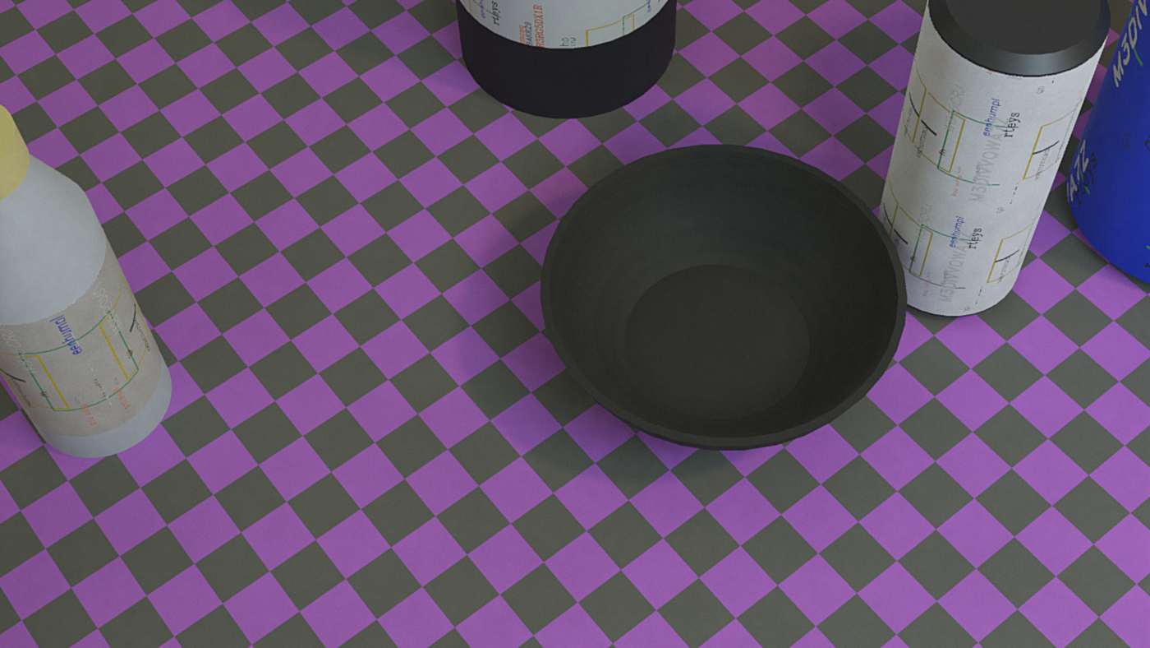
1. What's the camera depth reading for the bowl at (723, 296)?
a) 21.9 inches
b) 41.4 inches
a
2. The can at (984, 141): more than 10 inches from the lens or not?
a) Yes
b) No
a
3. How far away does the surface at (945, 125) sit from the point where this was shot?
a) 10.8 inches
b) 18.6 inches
b
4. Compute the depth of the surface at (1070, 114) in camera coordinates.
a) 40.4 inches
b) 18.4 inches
b
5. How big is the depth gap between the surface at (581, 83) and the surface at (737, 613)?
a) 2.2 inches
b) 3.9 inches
b
